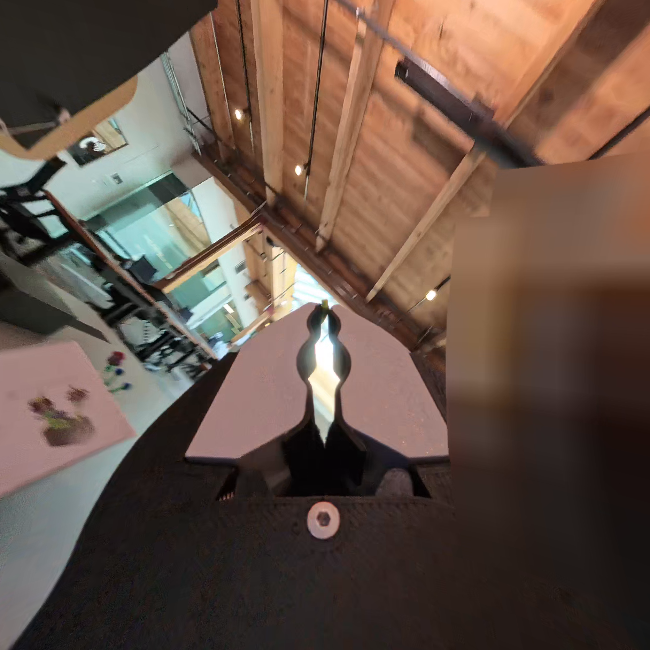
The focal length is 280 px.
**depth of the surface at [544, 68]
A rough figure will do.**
1.6 m

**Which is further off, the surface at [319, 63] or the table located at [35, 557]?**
the surface at [319, 63]

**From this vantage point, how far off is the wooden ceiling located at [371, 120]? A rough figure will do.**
2.9 m

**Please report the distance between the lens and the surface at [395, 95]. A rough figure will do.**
2.6 m

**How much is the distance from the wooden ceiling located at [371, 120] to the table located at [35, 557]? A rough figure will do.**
3.6 m

